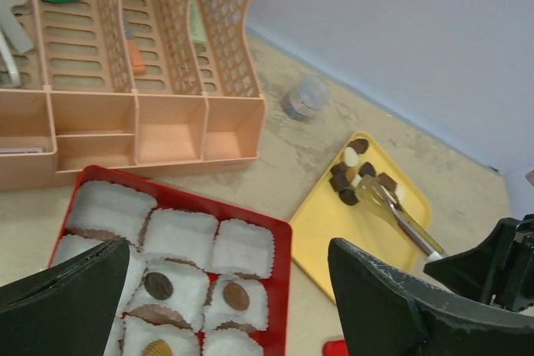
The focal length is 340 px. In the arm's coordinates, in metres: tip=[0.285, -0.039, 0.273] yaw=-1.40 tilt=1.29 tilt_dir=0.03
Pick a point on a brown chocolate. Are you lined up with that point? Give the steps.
Brown chocolate: at (157, 282)
Where the gripper would land, going straight down: (125, 302)
Offset right in the image ≈ 0.028 m
Offset up in the image ≈ 0.022 m
Image right, in the arm's axes = (cos(yaw), sin(yaw)) = (cos(-1.40), sin(-1.40)) = (0.170, -0.985)
Image up, in the arm's axes = (-sin(yaw), cos(yaw)) = (0.985, 0.170)
Move = offset right × image right + offset up × image up = 0.028 × (0.170, -0.985) + 0.022 × (0.985, 0.170) = (0.026, -0.024) m
Target = tip + move = (0.285, -0.039) + (0.026, -0.024) = (0.311, -0.063) m
Length of the move = √(0.026² + (-0.024)²) = 0.035 m
Lined up (within 0.02 m)? 0.035 ≥ 0.02, so no
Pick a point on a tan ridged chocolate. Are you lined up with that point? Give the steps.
Tan ridged chocolate: at (157, 354)
Where the gripper would land, going straight down: (125, 302)
Offset right in the image ≈ 0.035 m
Offset up in the image ≈ -0.050 m
Image right, in the arm's axes = (cos(yaw), sin(yaw)) = (cos(-1.40), sin(-1.40)) = (0.170, -0.985)
Image up, in the arm's axes = (-sin(yaw), cos(yaw)) = (0.985, 0.170)
Move = offset right × image right + offset up × image up = 0.035 × (0.170, -0.985) + (-0.050) × (0.985, 0.170) = (-0.043, -0.043) m
Target = tip + move = (0.285, -0.039) + (-0.043, -0.043) = (0.242, -0.082) m
Length of the move = √((-0.043)² + (-0.043)²) = 0.061 m
Lined up (within 0.02 m)? 0.061 ≥ 0.02, so no
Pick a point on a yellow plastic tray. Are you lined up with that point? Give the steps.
Yellow plastic tray: at (326, 219)
Where the gripper would land, going straight down: (125, 302)
Offset right in the image ≈ 0.281 m
Offset up in the image ≈ 0.138 m
Image right, in the arm's axes = (cos(yaw), sin(yaw)) = (cos(-1.40), sin(-1.40)) = (0.170, -0.985)
Image up, in the arm's axes = (-sin(yaw), cos(yaw)) = (0.985, 0.170)
Move = offset right × image right + offset up × image up = 0.281 × (0.170, -0.985) + 0.138 × (0.985, 0.170) = (0.184, -0.253) m
Target = tip + move = (0.285, -0.039) + (0.184, -0.253) = (0.469, -0.292) m
Length of the move = √(0.184² + (-0.253)²) = 0.313 m
Lined up (within 0.02 m)? 0.313 ≥ 0.02, so no
